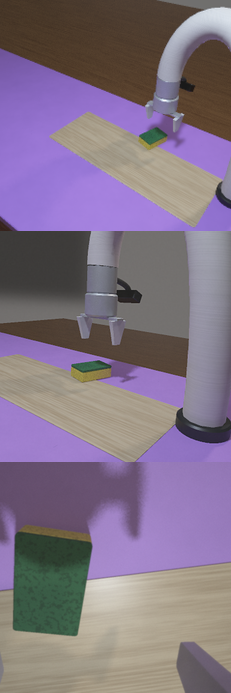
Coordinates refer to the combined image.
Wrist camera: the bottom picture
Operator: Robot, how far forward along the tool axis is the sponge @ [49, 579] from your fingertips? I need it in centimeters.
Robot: 6.5 cm
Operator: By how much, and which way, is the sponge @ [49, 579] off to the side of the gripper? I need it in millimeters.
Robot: 31 mm left
